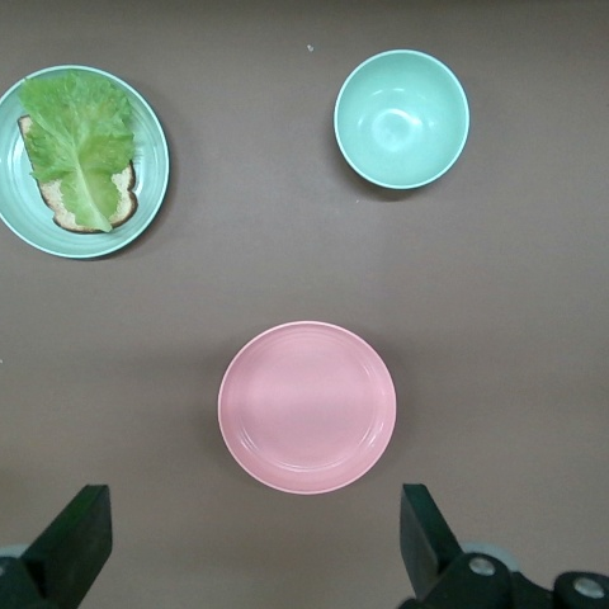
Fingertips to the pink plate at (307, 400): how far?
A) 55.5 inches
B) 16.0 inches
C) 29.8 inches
B
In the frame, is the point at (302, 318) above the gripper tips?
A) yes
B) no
A
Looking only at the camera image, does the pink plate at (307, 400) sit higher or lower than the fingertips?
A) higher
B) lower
A
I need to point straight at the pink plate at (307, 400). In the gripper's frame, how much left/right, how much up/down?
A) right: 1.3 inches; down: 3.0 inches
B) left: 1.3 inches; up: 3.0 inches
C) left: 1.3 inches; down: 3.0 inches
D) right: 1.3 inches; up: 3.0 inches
A
